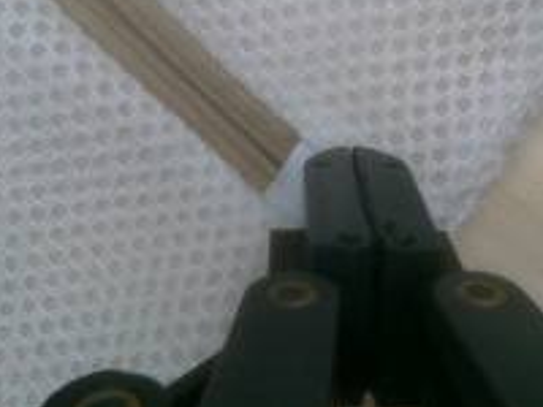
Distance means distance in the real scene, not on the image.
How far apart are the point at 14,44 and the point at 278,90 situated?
43mm

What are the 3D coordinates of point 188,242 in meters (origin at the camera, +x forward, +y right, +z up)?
(0.095, -0.013, -0.006)

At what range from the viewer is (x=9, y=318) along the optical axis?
98mm

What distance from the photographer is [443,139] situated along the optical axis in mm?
89

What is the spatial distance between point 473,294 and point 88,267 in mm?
60

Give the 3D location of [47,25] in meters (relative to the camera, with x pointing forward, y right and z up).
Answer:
(0.095, -0.036, 0.029)

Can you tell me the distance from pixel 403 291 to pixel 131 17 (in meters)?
0.063

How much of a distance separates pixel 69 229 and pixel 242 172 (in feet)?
0.099

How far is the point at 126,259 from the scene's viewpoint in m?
0.096

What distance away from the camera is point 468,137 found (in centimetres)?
9.4

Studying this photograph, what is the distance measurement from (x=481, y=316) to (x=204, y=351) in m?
0.046

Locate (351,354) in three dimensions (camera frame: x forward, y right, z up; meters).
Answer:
(0.075, 0.010, -0.019)

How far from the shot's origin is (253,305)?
68mm

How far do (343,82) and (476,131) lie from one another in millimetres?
25

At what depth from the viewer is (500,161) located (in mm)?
101

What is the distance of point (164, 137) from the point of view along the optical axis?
95 millimetres

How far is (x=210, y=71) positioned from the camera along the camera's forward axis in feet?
0.309

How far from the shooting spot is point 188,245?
0.311ft
